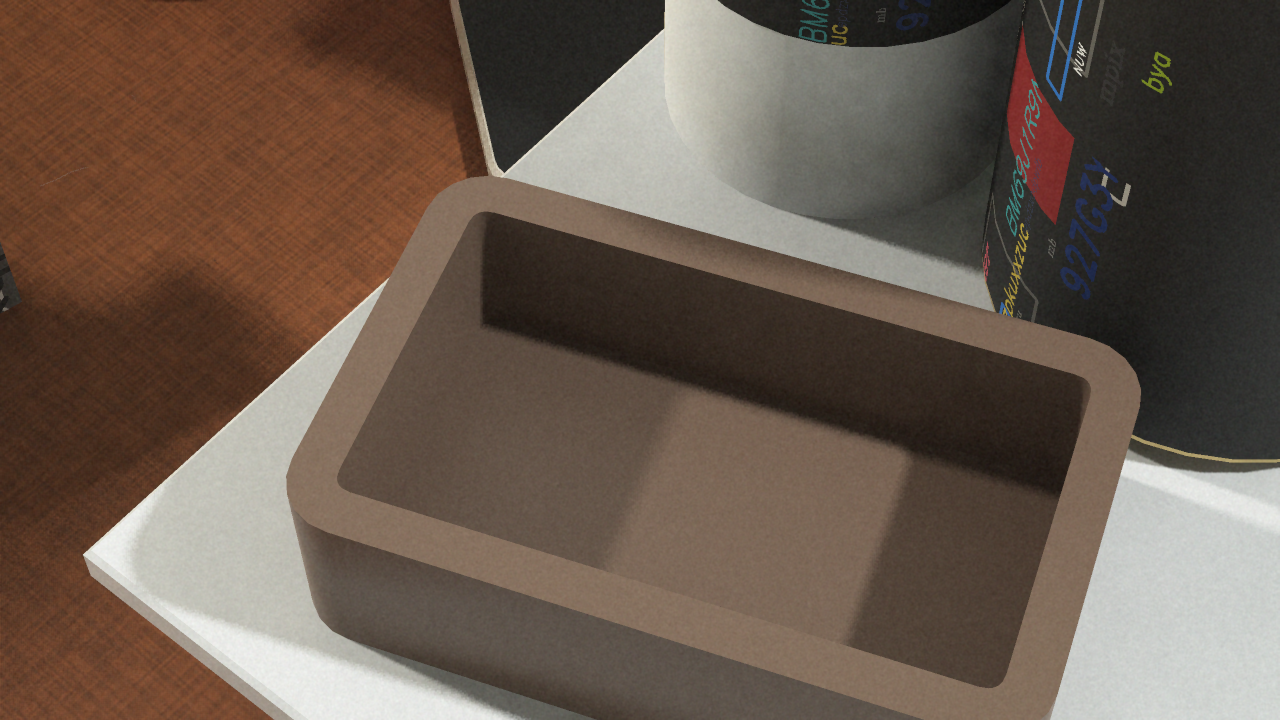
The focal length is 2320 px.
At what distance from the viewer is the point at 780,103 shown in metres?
0.36

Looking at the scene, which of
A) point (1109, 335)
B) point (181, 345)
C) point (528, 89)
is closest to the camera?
point (1109, 335)

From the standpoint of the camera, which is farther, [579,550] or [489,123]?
[489,123]

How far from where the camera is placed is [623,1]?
644mm

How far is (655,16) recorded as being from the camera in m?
0.64

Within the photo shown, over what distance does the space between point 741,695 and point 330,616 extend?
0.06 m

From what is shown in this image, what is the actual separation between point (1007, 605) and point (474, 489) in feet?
0.26

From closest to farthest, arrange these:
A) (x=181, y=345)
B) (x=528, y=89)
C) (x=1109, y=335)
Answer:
(x=1109, y=335), (x=181, y=345), (x=528, y=89)

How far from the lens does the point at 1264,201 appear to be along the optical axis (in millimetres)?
296

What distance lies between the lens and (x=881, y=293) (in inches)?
12.97

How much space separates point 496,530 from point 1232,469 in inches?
4.34

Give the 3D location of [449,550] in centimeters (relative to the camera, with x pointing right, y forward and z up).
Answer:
(-2.5, 30.5, -2.5)

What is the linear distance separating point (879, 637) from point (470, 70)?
335 millimetres

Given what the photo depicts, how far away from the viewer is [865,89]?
0.35m

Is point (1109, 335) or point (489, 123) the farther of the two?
point (489, 123)

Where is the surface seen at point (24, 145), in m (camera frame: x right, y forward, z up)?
(-0.167, 0.626, 0.058)

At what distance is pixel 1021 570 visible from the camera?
333 millimetres

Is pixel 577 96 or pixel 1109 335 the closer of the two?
pixel 1109 335

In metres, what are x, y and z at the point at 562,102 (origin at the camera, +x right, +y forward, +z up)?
(-0.021, 0.622, 0.069)

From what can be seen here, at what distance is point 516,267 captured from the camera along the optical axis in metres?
0.35

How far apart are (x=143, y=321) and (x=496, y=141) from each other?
4.07 inches

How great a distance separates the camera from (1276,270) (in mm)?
306

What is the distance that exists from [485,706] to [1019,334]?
0.299ft
